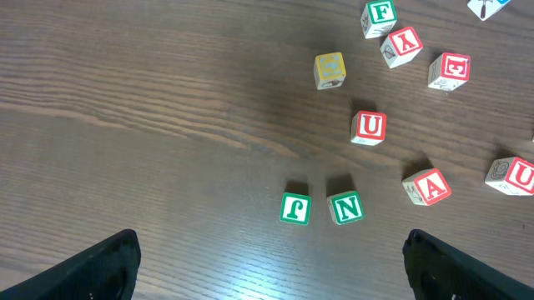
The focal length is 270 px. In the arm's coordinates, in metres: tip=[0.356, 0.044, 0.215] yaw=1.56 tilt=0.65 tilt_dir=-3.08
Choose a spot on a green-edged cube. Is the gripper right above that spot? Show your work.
Green-edged cube: at (295, 202)
Where the gripper would land: (277, 216)
Error right in the picture ~ 0.020 m
Error up in the picture ~ 0.016 m
Picture right, in the arm's axes = (cos(yaw), sin(yaw)) = (cos(1.56), sin(1.56)) = (0.011, 1.000)
Picture up, in the arm's axes = (-sin(yaw), cos(yaw)) = (-1.000, 0.011)
Move = error right * picture right + error up * picture up = 0.020 * (0.011, 1.000) + 0.016 * (-1.000, 0.011) = (-0.016, 0.020) m
Target = tip + move = (0.356, 0.044) + (-0.016, 0.020) = (0.340, 0.064) m
Length of the move = sqrt((-0.016)**2 + 0.020**2) = 0.026 m
Lined up (within 0.02 m)? 0.026 >= 0.02, so no
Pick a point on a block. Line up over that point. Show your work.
Block: at (379, 15)
Where the gripper would land: (277, 216)
Error right in the picture ~ 0.118 m
Error up in the picture ~ 0.232 m
Picture right, in the arm's axes = (cos(yaw), sin(yaw)) = (cos(1.56), sin(1.56)) = (0.011, 1.000)
Picture up, in the arm's axes = (-sin(yaw), cos(yaw)) = (-1.000, 0.011)
Move = error right * picture right + error up * picture up = 0.118 * (0.011, 1.000) + 0.232 * (-1.000, 0.011) = (-0.231, 0.121) m
Target = tip + move = (0.356, 0.044) + (-0.231, 0.121) = (0.125, 0.165) m
Length of the move = sqrt((-0.231)**2 + 0.121**2) = 0.261 m
Already lined up (within 0.02 m)? 0.261 >= 0.02, so no
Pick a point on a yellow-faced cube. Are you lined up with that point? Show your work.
Yellow-faced cube: at (329, 66)
Where the gripper would land: (277, 216)
Error right in the picture ~ 0.058 m
Error up in the picture ~ 0.170 m
Picture right, in the arm's axes = (cos(yaw), sin(yaw)) = (cos(1.56), sin(1.56)) = (0.011, 1.000)
Picture up, in the arm's axes = (-sin(yaw), cos(yaw)) = (-1.000, 0.011)
Move = error right * picture right + error up * picture up = 0.058 * (0.011, 1.000) + 0.170 * (-1.000, 0.011) = (-0.169, 0.060) m
Target = tip + move = (0.356, 0.044) + (-0.169, 0.060) = (0.187, 0.104) m
Length of the move = sqrt((-0.169)**2 + 0.060**2) = 0.179 m
Lined up (within 0.02 m)? 0.179 >= 0.02, so no
